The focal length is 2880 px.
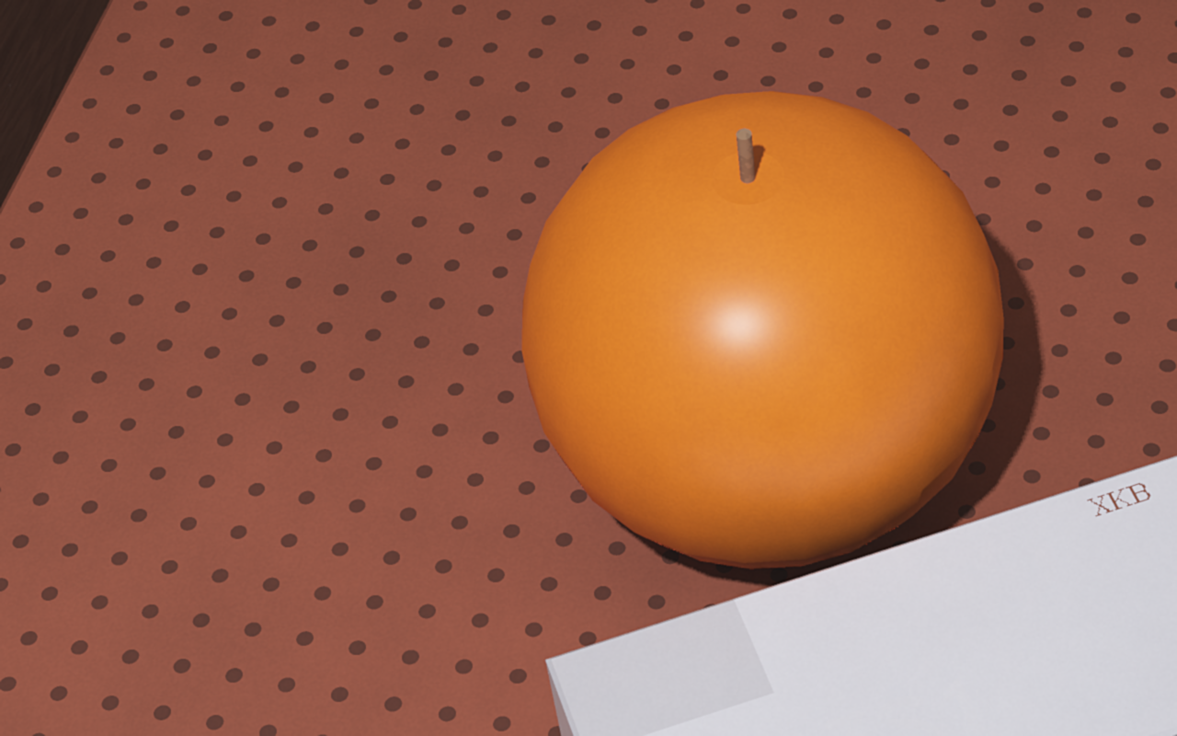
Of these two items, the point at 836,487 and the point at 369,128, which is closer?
the point at 836,487

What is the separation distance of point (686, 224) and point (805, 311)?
0.025m

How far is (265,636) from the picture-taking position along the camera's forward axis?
51.4 centimetres

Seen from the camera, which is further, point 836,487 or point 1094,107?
point 1094,107

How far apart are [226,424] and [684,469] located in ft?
0.380

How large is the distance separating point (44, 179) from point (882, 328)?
0.686 feet

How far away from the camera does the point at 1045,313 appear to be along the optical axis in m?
0.542

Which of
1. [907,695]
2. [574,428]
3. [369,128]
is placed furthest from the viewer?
[369,128]

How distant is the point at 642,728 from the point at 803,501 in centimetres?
4.7

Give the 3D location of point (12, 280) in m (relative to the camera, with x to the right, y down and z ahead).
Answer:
(-0.115, -0.018, 0.575)

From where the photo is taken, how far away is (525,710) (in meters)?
0.498

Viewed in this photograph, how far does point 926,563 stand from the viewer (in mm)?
463

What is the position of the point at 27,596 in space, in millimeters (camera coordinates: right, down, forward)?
(-102, 42, 525)

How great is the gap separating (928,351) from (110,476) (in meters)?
0.165

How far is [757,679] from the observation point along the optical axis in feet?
1.484

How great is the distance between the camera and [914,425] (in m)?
0.467

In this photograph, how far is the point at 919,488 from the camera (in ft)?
1.567

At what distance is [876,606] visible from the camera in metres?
0.459

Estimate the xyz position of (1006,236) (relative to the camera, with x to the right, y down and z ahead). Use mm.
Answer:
(80, -25, 555)

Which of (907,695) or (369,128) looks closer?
(907,695)

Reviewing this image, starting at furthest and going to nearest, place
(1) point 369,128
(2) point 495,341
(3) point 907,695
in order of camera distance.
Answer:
(1) point 369,128 → (2) point 495,341 → (3) point 907,695

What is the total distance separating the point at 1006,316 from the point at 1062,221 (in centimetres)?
2.6

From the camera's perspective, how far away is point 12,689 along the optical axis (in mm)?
512
